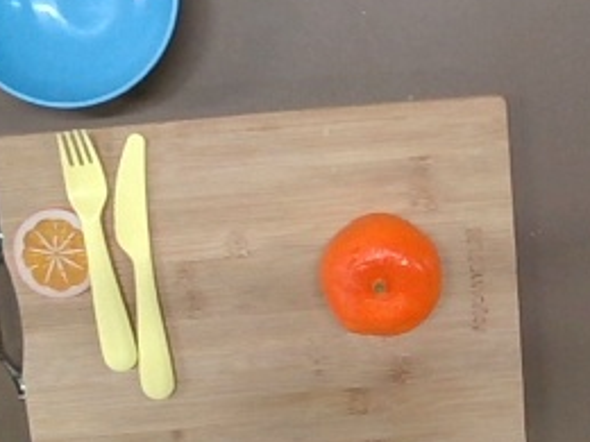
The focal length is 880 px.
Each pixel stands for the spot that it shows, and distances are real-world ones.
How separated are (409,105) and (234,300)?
0.17 meters

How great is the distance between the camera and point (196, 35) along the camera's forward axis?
564 millimetres

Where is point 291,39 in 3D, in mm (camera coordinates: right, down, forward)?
(-1, -116, 560)

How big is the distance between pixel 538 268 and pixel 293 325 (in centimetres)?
16.6

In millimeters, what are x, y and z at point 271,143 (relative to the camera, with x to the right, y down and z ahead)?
(-14, -49, 560)

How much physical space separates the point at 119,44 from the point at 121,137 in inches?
2.29

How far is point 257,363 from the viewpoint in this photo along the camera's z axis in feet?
1.92

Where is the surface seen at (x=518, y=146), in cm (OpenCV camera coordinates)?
(14.6, -4.9, 56.1)

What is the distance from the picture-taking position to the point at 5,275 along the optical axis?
23.56 inches

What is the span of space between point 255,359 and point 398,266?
5.16 inches

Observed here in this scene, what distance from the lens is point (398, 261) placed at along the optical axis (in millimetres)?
509

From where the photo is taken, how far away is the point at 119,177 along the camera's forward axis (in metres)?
0.57

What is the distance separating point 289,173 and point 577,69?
0.646ft

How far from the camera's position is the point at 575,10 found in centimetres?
54.3

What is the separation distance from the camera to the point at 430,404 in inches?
22.86

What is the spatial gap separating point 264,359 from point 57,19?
0.829 ft

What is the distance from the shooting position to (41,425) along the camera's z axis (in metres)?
0.60

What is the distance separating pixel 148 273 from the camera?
1.893 ft
